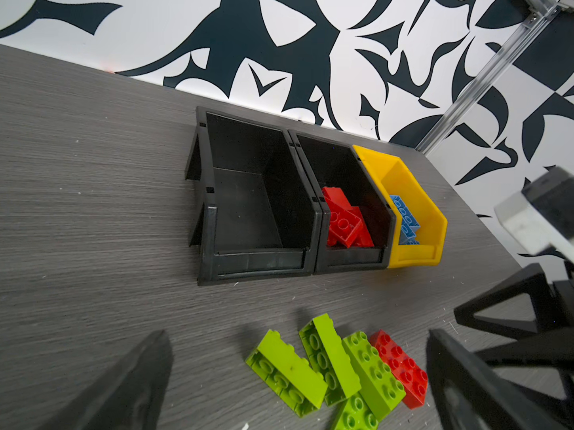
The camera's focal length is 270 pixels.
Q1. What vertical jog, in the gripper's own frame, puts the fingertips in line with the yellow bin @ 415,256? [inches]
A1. down: 6.2 in

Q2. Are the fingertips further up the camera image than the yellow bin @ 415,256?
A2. no

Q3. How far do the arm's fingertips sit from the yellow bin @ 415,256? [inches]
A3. about 13.4 in

